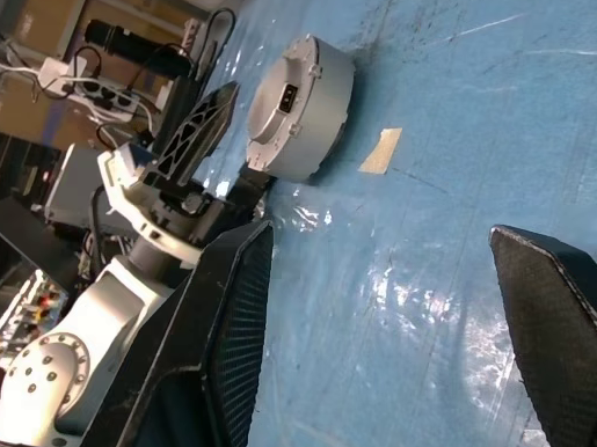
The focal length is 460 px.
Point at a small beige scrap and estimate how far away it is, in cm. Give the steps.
Pixel: (377, 162)
Edges: (371, 172), (393, 129)
Size in pixels = √((393 - 371)² + (172 - 129)²) = 48 px
Real size ≈ 2.3 cm
Depth = focal length · real size / size in pixels = 460 · 2.3 / 48 = 22.0 cm
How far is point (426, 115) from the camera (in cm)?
20.1
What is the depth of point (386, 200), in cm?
20.6
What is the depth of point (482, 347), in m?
0.137
